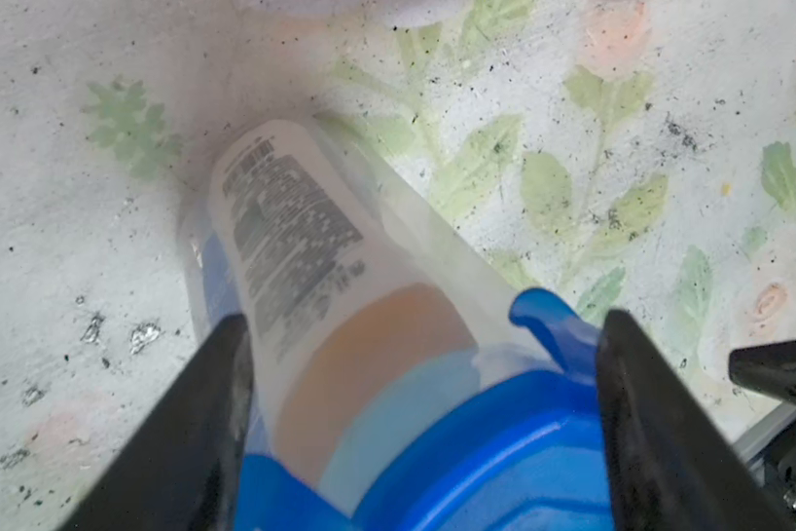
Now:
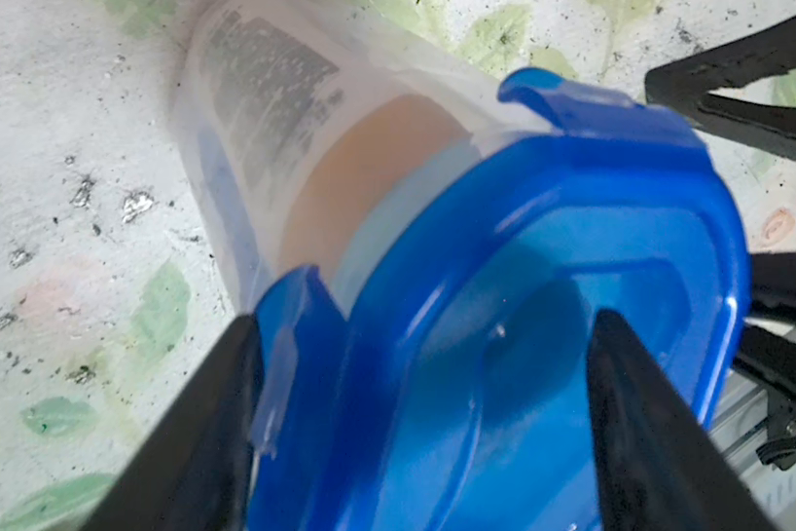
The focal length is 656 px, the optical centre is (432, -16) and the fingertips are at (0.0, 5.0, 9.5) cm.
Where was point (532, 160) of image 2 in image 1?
[535, 397]
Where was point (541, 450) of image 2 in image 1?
out of view
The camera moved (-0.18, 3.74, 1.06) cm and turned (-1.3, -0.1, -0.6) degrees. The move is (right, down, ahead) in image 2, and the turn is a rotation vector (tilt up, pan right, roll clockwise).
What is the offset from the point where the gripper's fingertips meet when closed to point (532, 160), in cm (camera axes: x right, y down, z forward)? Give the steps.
Match in image 1: (535, 397)
Lens distortion: small
With the camera's turn undone = (535, 397) rotated by (1.3, 0.1, 0.6) degrees = (531, 378)
Shift in y = 378 - 160 = 218 px
Pixels from centre = 378 - (-16) = 394 px
Depth = (focal length * move down - pixels from centre * move ahead) / shift = (656 * 3.74 - 394 * 1.06) / 218 = (2453.44 - 417.64) / 218 = 2035.8 / 218 = 9.3 cm
Right of the camera ~ 1.4 cm
Down from the camera ~ 2.3 cm
From the fingertips = (right, down, depth) - fingertips = (1.4, 2.3, 9.3) - (0.0, 5.0, 9.5) = (1.4, -2.7, -0.2) cm
Between the fingers? no
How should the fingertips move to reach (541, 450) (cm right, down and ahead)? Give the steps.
Match in image 1: out of view, so can't triangulate
Depth by eye ~ 10.3 cm
Right of the camera ~ 1.7 cm
Down from the camera ~ 6.9 cm
From the fingertips = (right, down, depth) - fingertips = (1.7, 6.9, 10.3) - (0.0, 5.0, 9.5) = (1.7, 1.9, 0.8) cm
Between the fingers? no
